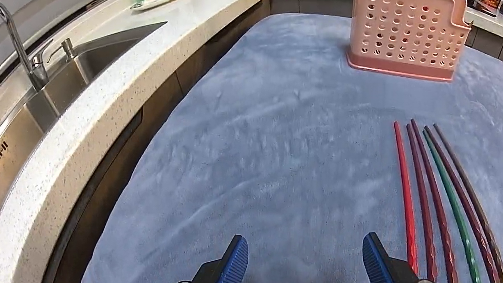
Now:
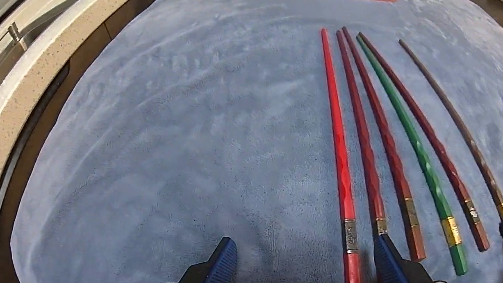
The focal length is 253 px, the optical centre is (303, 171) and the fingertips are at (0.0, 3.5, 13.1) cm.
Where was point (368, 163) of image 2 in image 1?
[430, 258]
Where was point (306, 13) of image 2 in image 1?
[379, 101]
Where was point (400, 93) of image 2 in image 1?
[457, 192]
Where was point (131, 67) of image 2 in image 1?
[218, 136]
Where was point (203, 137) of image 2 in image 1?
[303, 228]
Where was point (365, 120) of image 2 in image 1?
[430, 219]
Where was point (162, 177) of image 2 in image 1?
[268, 261]
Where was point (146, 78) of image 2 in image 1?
[238, 154]
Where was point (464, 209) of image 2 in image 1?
out of view
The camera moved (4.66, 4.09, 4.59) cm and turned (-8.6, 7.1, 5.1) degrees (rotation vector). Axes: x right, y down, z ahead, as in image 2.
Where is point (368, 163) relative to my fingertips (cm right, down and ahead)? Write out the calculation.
In image 1: (430, 258)
Lens distortion: too large to triangulate
Estimated depth ~ 16.2 cm
Right of the camera ~ 4.3 cm
Down from the camera ~ -0.6 cm
From the fingertips = (right, down, depth) - fingertips = (4.3, -0.6, 16.2) - (0.0, 3.5, 13.1) = (4.3, -4.1, 3.1) cm
Between the fingers? no
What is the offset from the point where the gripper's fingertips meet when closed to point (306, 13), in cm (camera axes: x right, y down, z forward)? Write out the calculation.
In image 1: (379, 101)
Lens distortion: too large to triangulate
Estimated depth ~ 25.8 cm
Right of the camera ~ 0.4 cm
Down from the camera ~ -18.8 cm
From the fingertips = (right, down, depth) - fingertips = (0.4, -18.8, 25.8) - (0.0, 3.5, 13.1) = (0.4, -22.3, 12.7) cm
Between the fingers? no
